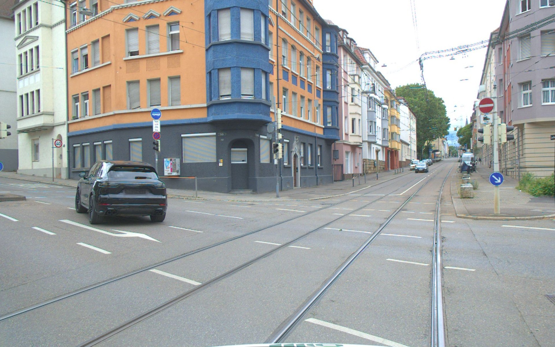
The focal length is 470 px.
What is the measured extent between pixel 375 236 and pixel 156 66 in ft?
74.8

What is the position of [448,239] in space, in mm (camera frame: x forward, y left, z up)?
(10495, -3733, -1479)

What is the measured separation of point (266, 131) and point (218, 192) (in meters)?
5.33

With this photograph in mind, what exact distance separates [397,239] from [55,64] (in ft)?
115

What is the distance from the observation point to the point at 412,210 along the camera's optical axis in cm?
1775

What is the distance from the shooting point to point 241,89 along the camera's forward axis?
2710 cm

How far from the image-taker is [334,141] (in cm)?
5089

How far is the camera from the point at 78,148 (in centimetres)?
3550

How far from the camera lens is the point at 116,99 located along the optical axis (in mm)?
31101

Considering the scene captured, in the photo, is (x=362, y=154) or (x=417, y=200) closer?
(x=417, y=200)

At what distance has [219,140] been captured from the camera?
28.4 m

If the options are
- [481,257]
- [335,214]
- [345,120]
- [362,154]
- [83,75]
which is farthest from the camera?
[362,154]

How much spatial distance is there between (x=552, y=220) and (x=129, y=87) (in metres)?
25.8

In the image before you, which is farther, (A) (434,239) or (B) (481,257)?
(A) (434,239)

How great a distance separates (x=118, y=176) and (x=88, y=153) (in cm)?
2487

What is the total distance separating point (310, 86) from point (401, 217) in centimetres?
2582

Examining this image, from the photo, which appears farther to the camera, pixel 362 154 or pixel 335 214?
pixel 362 154

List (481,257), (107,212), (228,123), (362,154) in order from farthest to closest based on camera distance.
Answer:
(362,154)
(228,123)
(107,212)
(481,257)

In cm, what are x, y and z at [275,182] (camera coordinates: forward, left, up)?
(3169, 44, -73)

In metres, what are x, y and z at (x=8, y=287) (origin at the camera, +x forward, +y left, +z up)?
(6.46, 3.79, -1.54)

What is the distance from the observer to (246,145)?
2910 centimetres

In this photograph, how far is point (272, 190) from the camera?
3111 cm

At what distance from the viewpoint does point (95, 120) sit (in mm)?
33278
